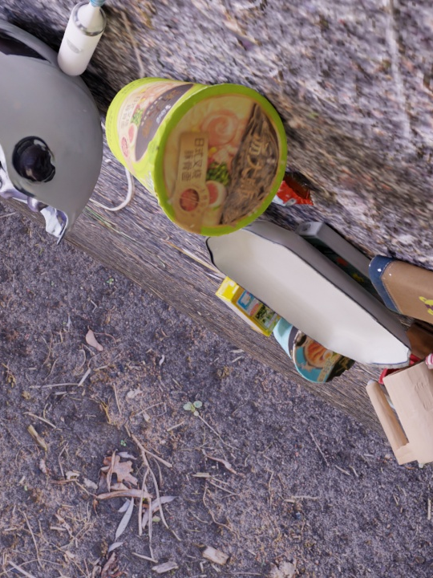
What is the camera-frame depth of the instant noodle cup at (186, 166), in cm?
56.9
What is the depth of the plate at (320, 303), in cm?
80.2
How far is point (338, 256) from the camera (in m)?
0.756
